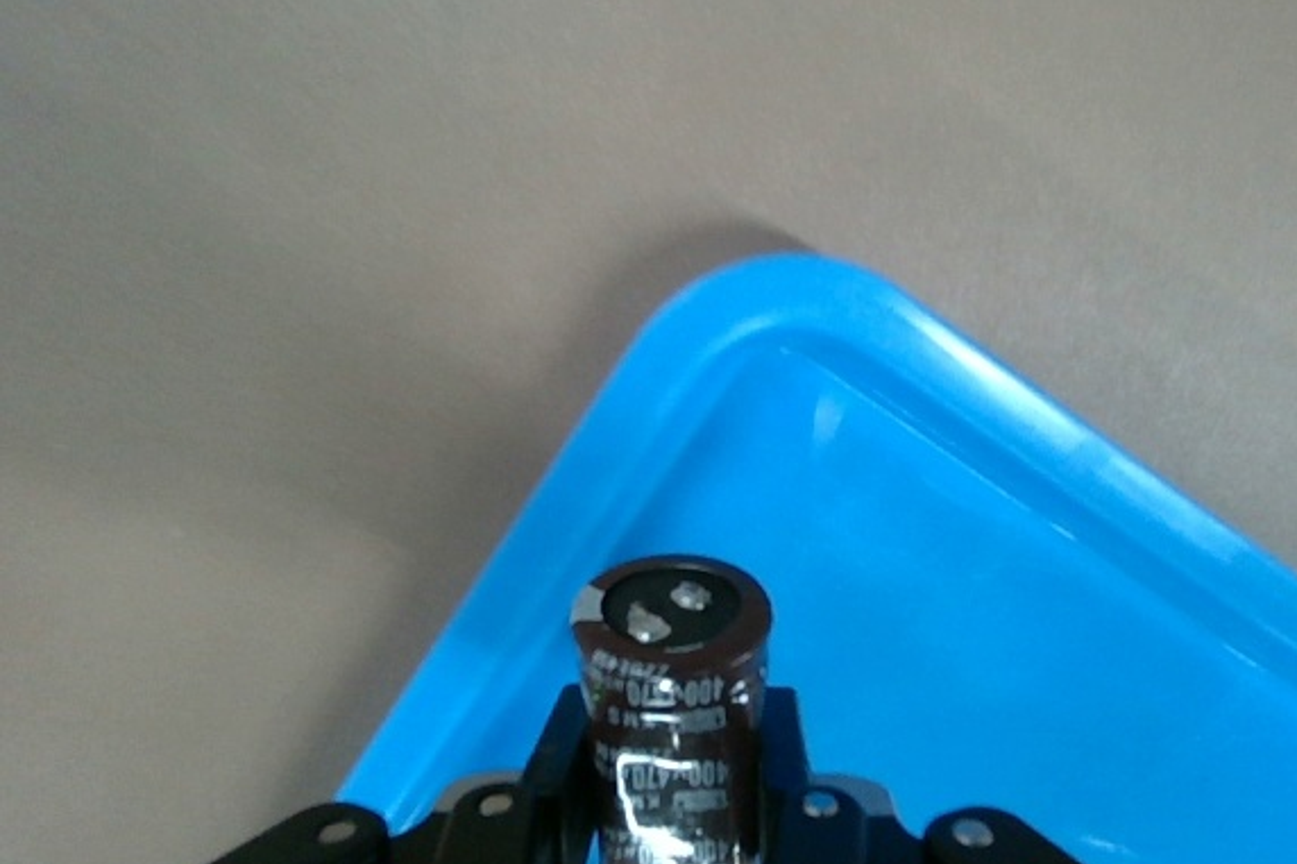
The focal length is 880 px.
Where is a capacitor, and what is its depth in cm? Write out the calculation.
Pixel: (670, 758)
Opposite edges: (595, 757), (760, 757)
Apparent span = 760 − 595 = 165 px
Actual span ≈ 2.5 cm
Distance = focal length × actual span / apparent span = 880 × 2.5 / 165 = 13.3 cm
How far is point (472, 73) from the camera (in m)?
0.185
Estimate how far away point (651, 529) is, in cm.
21.1
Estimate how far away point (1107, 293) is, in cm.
20.2
